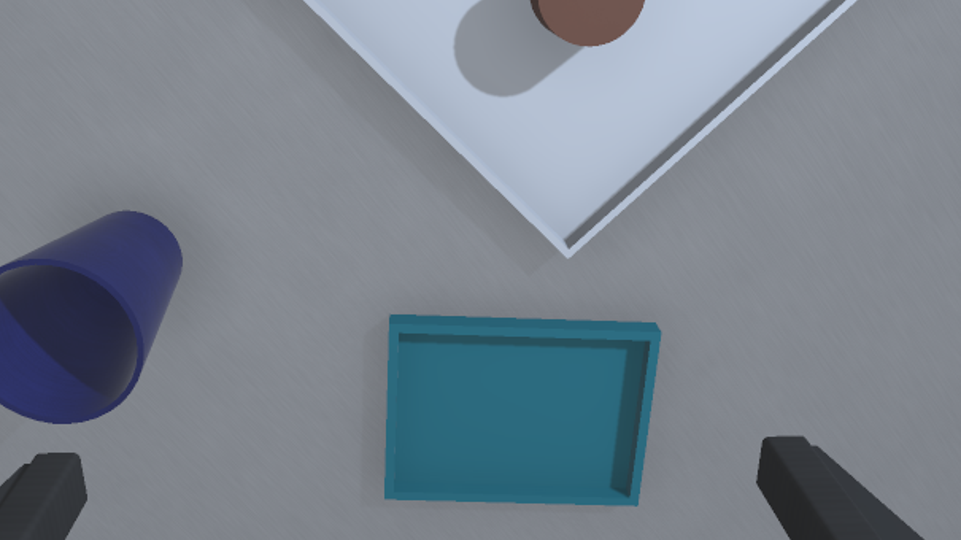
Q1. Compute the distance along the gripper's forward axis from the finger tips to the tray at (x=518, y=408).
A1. 32 cm ahead.

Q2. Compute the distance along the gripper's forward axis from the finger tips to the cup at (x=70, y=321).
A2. 29 cm ahead.

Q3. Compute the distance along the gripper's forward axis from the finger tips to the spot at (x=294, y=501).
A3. 32 cm ahead.

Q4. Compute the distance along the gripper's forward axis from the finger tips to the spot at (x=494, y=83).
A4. 33 cm ahead.

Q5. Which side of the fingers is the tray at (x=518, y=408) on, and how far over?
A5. Best guess: 6 cm to the right.

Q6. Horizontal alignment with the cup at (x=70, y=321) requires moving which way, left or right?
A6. Pretty sure it's left.

